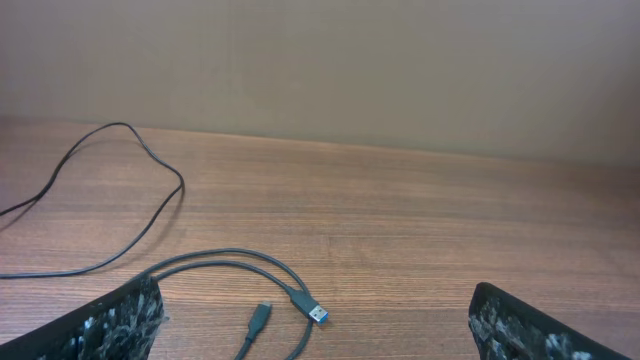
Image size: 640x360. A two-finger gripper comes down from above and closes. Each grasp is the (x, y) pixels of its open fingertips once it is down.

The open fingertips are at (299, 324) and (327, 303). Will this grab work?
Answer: Yes

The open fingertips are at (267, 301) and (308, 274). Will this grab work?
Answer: No

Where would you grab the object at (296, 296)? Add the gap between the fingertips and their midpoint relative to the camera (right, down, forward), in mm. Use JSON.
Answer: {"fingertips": [[282, 325], [332, 295]], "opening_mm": 57, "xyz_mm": [-10, 116, 293]}

